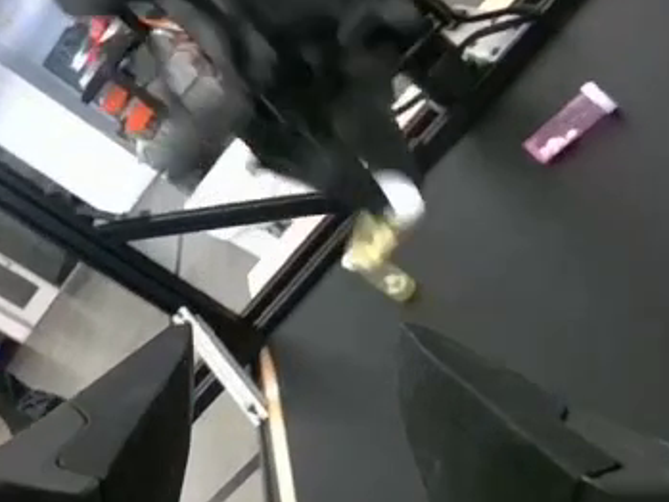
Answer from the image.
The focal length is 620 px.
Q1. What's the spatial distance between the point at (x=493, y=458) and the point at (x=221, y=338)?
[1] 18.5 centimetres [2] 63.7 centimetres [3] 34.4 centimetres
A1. [2]

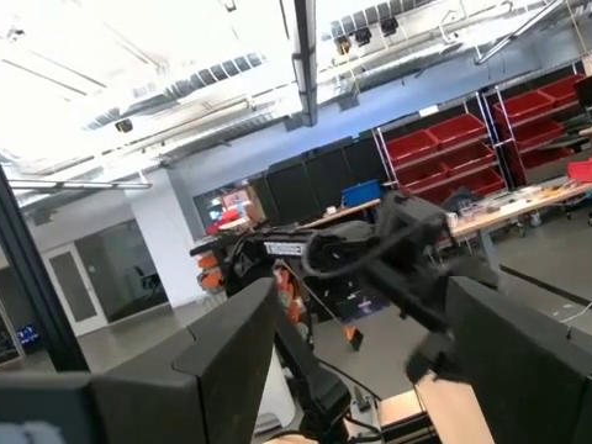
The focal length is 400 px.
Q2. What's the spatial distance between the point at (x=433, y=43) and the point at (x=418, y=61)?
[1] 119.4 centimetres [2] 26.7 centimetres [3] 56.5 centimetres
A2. [2]

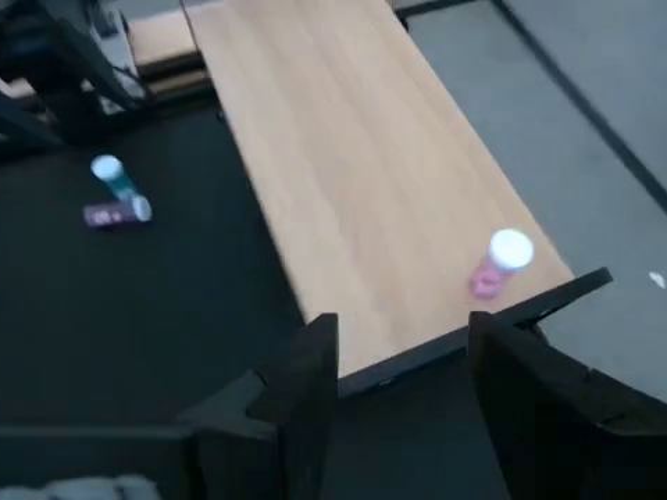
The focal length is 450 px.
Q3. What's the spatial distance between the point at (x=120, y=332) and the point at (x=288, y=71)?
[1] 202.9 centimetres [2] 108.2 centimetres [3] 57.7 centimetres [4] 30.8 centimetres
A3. [4]

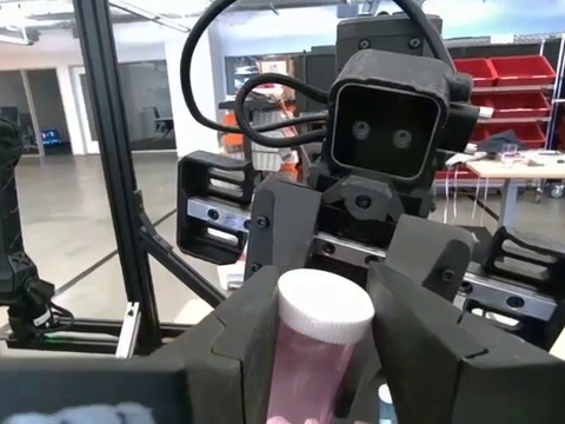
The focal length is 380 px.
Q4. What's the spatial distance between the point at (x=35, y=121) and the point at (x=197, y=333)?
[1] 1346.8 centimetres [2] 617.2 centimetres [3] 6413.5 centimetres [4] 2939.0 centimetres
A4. [2]

